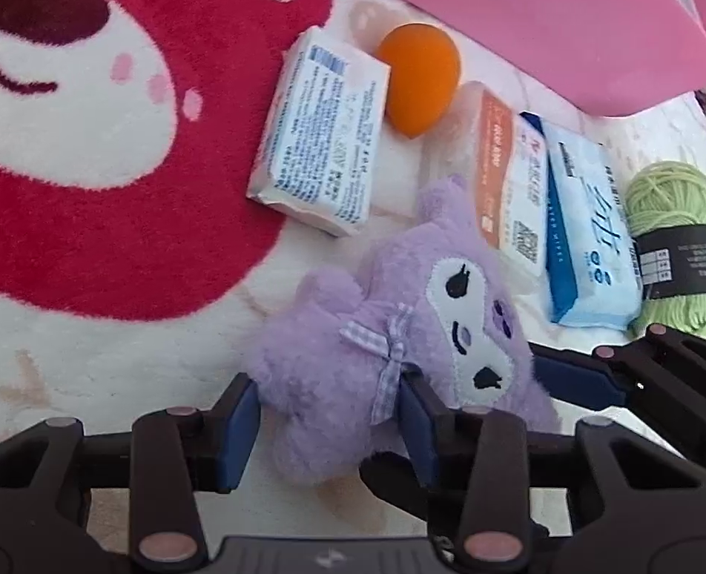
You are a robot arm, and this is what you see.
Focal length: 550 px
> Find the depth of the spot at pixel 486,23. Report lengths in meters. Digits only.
0.27
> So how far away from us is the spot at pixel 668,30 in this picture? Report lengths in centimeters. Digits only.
25
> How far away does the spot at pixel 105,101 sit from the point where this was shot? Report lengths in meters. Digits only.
0.16
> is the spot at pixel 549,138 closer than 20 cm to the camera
no
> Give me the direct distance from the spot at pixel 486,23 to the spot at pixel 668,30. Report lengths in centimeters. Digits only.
11
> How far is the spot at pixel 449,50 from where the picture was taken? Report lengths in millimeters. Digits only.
230
